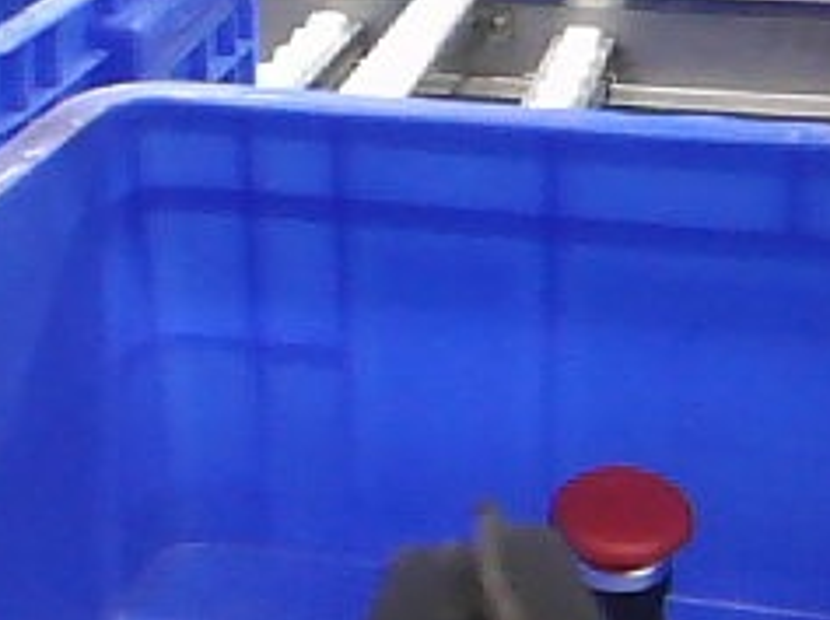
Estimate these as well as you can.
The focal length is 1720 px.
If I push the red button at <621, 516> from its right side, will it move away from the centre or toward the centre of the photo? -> toward the centre
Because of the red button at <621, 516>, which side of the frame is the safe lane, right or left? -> left
